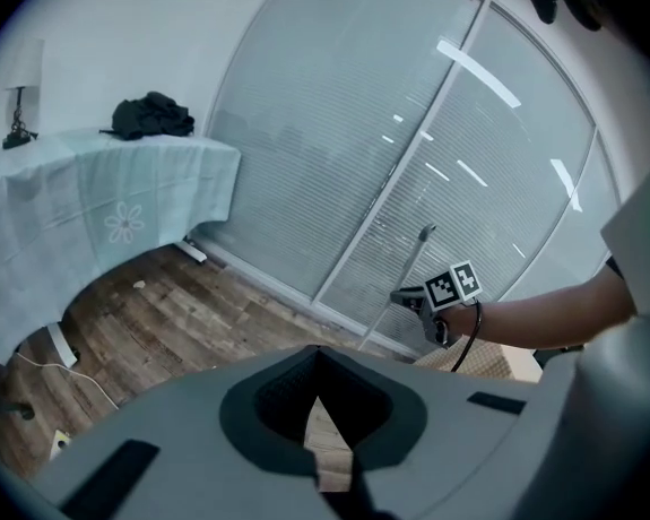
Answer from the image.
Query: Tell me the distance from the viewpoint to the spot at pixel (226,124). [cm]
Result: Roughly 73.1 cm.
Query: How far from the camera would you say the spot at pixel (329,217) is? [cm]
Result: 89.2 cm, roughly.
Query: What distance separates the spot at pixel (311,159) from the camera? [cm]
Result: It's about 77.4 cm away.
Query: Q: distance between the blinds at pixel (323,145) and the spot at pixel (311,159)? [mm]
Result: Best guess: 93 mm.
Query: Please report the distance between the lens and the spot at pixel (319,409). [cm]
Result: 69.5 cm.
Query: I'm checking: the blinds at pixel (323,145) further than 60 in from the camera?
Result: no
